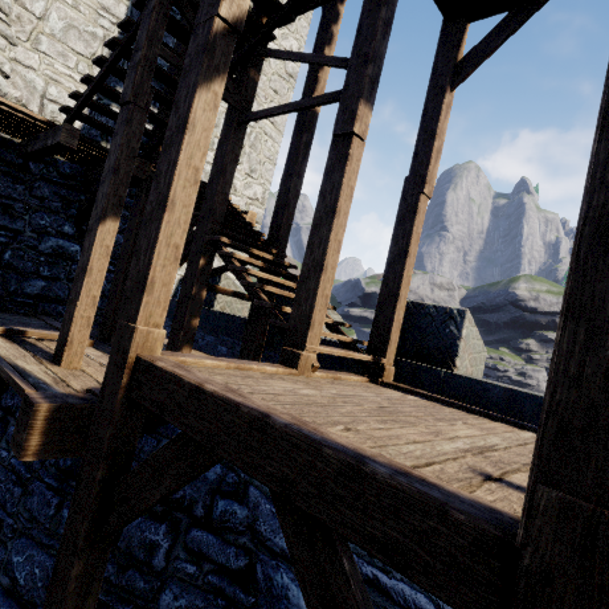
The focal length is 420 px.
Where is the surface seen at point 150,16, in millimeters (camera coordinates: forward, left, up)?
(5097, 1978, 3683)

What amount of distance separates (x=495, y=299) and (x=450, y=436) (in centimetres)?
8703

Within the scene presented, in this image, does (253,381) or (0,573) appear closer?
(253,381)

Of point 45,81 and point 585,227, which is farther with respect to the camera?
point 45,81

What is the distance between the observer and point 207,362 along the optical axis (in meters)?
3.68

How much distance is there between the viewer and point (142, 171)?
7.63 m

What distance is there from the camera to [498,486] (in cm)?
226

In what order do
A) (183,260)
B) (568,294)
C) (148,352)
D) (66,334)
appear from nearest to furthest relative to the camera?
(568,294)
(148,352)
(66,334)
(183,260)

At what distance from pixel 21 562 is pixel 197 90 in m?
4.66

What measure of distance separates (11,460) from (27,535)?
861mm

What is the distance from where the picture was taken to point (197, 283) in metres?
6.29

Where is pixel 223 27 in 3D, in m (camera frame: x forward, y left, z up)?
(3.31, 0.67, 2.27)

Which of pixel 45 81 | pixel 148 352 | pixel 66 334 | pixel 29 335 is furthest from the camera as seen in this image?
pixel 45 81

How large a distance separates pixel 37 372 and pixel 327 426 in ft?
11.9

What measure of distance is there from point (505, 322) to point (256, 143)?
80.3 m

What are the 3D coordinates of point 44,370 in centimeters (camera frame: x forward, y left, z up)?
(467, 300, -75)

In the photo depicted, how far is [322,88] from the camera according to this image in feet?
25.4

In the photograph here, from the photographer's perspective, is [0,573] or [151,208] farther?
[0,573]

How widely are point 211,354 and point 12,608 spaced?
6.14 metres

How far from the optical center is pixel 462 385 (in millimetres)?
6261

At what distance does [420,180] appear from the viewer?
6.29 m

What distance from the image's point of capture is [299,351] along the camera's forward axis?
4.70m

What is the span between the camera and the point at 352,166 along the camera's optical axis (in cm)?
490
